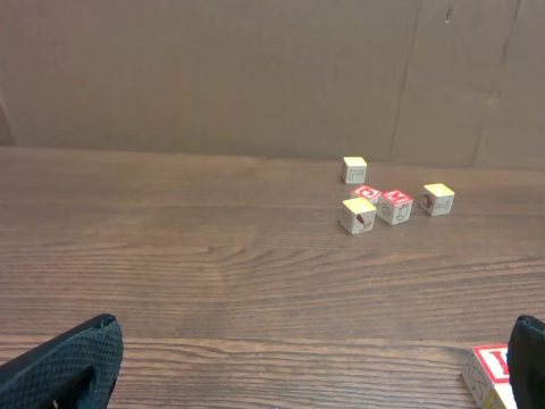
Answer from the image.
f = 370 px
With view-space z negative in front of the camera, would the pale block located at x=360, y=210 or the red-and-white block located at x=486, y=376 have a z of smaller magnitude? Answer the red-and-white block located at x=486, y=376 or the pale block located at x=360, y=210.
the red-and-white block

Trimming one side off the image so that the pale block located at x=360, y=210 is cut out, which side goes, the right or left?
right

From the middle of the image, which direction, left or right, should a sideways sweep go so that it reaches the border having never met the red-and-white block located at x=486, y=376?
left

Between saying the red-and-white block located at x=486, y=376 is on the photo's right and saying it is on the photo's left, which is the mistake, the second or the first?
the second

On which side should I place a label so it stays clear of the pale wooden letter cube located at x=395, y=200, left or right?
left

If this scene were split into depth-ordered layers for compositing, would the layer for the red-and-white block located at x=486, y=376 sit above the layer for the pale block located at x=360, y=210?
yes

